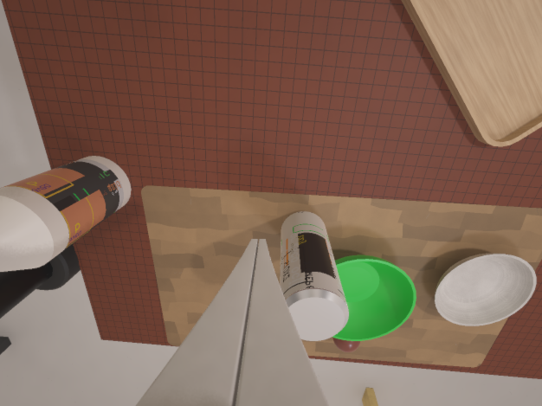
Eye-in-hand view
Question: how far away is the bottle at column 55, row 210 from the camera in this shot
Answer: 20.9 cm.

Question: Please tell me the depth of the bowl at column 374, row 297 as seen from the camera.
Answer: 34.5 cm.

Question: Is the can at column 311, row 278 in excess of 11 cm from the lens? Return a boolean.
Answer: True

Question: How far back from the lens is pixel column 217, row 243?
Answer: 33.0 cm.

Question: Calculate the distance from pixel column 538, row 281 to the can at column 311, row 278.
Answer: 34.3 cm.

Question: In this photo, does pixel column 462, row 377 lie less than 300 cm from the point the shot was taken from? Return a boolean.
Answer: True

